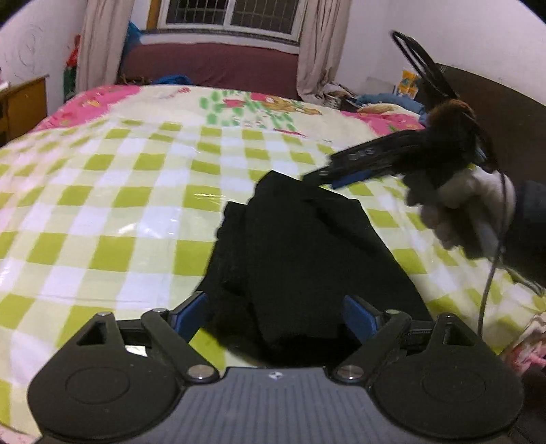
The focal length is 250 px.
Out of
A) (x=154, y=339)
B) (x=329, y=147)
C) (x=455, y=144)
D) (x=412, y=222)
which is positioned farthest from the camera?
(x=329, y=147)

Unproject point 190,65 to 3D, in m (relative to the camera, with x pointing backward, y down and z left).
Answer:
(-1.765, -1.469, 0.727)

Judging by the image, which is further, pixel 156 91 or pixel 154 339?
pixel 156 91

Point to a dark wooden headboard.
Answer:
(505, 112)

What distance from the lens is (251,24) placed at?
1.908 meters

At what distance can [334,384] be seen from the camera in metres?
0.054

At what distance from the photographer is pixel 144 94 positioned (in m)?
0.861

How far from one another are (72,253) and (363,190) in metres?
0.551

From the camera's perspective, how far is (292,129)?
2.508 ft

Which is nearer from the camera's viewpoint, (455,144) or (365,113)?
(455,144)

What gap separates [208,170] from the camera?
1.474 feet

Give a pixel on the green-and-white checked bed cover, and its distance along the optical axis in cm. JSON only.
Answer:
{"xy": [113, 205], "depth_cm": 32.1}

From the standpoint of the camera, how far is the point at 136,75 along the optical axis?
1635 mm

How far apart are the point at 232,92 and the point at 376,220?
39.63 inches

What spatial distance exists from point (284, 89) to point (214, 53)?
0.727 meters

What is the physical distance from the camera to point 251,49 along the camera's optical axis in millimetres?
1852

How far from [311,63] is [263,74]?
46.0 cm

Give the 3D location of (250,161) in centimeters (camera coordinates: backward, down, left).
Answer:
(-52.4, -15.4, 5.1)

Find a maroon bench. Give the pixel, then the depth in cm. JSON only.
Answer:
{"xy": [212, 65], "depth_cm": 181.5}

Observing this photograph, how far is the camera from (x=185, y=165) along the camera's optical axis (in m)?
0.439
